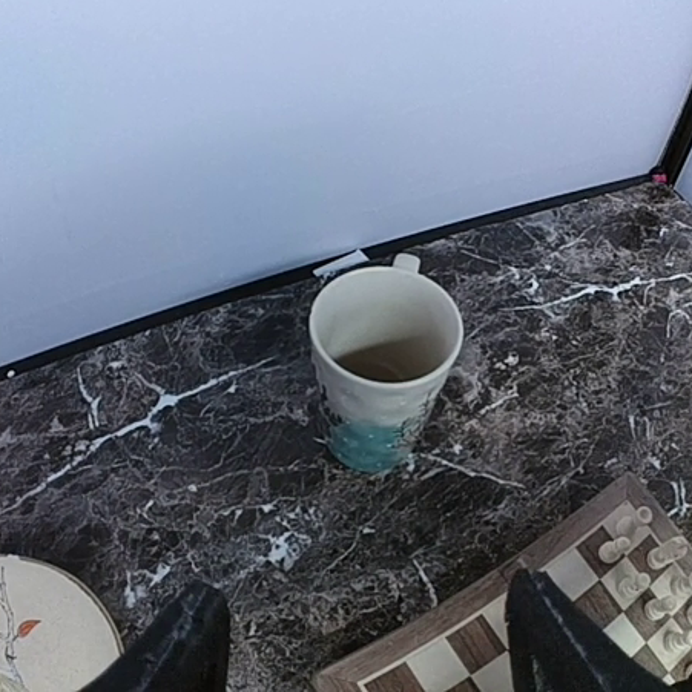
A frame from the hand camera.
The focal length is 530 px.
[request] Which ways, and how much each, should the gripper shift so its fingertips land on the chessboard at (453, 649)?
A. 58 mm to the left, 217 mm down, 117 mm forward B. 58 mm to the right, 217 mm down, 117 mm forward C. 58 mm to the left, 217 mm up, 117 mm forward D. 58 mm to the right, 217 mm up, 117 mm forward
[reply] B. 58 mm to the right, 217 mm down, 117 mm forward
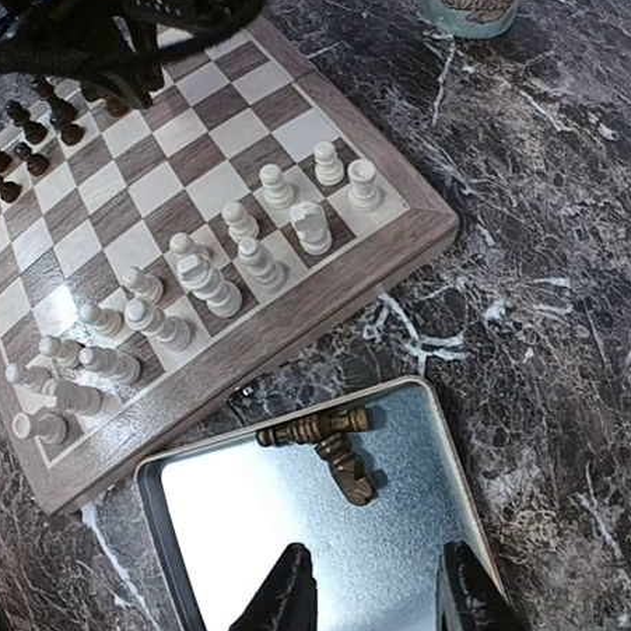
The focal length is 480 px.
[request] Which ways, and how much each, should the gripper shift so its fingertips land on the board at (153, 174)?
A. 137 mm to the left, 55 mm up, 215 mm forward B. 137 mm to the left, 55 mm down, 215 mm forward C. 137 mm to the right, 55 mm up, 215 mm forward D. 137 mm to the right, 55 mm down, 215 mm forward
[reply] A. 137 mm to the left, 55 mm up, 215 mm forward
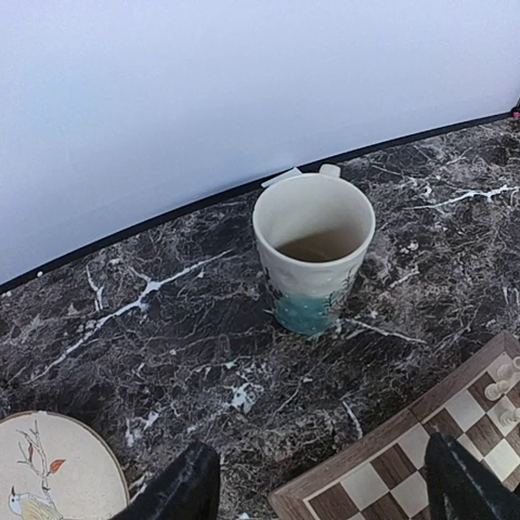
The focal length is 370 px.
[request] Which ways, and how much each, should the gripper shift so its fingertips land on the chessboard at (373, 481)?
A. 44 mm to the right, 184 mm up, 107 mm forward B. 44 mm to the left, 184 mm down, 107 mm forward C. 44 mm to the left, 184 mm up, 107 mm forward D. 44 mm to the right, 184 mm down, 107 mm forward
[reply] D. 44 mm to the right, 184 mm down, 107 mm forward
